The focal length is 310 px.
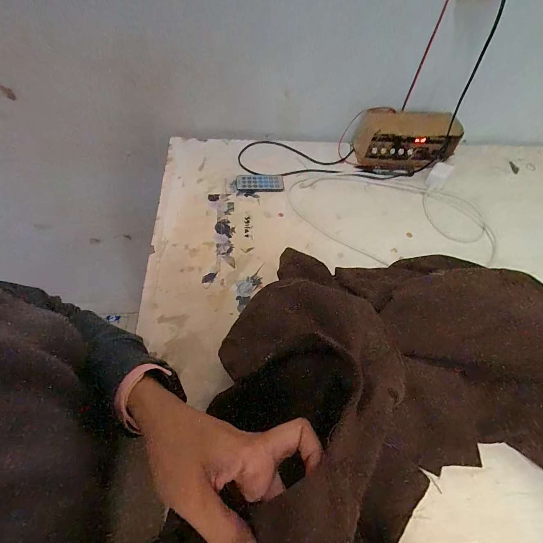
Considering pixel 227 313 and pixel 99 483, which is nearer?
pixel 99 483

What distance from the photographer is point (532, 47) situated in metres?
0.53

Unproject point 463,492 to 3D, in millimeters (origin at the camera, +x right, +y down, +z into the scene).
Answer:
(200, 229, 325)

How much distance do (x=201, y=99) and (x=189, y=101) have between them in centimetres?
2.4

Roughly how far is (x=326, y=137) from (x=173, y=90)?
37.0 cm

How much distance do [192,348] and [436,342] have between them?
0.29 meters

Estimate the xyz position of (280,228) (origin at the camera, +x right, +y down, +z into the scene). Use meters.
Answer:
(0.014, -0.071, 0.516)

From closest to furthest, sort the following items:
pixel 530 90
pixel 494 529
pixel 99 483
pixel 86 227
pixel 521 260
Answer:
1. pixel 99 483
2. pixel 494 529
3. pixel 521 260
4. pixel 530 90
5. pixel 86 227

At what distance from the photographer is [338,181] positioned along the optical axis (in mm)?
584

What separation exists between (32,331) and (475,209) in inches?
26.26

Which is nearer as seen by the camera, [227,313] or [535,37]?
[227,313]

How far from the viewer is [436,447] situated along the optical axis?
33.2cm

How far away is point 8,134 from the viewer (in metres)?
0.65

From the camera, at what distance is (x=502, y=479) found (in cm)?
33.3

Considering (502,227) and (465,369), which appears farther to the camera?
(502,227)

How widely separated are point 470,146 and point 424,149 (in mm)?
143

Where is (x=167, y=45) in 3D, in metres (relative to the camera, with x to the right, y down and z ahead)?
(-0.108, -0.233, 0.323)

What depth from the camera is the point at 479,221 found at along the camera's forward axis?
1.806 feet

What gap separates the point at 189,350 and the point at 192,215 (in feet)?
0.76

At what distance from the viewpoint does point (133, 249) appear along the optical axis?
90.7 cm

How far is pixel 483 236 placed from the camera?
0.53 meters

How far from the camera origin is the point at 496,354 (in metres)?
0.36

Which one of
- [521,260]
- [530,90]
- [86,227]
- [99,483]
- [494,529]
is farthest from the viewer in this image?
[86,227]
